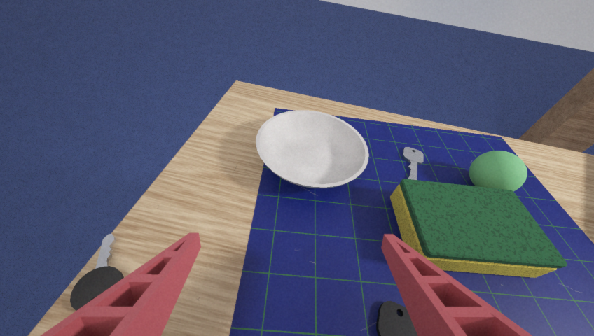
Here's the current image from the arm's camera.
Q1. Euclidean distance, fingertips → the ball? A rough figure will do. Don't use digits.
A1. nineteen centimetres

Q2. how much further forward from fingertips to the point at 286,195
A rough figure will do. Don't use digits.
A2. seven centimetres

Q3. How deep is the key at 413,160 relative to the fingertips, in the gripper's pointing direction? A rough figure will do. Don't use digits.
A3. twelve centimetres

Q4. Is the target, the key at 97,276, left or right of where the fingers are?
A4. left

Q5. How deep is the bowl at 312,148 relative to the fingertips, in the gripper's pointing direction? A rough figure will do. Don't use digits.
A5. twelve centimetres

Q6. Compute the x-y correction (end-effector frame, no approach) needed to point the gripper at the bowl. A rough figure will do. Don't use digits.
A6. right: two centimetres, up: one centimetre

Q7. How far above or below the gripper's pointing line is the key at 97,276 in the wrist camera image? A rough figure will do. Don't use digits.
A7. down: three centimetres

